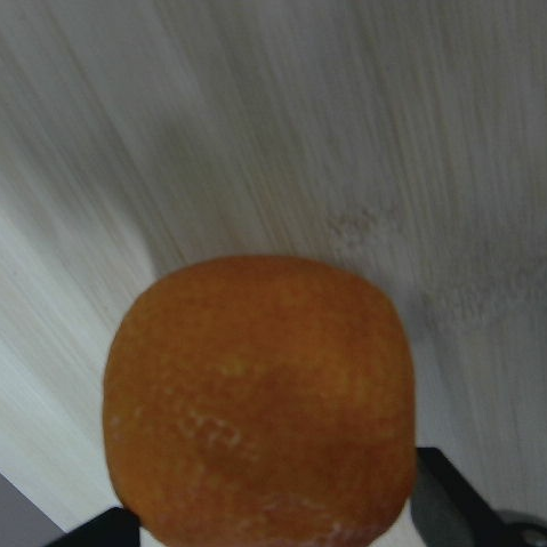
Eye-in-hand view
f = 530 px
Query: How far off is the orange @ (x=260, y=394) from the hand's fingertips (centimeters)? Leave out the unit.
Result: 5.3
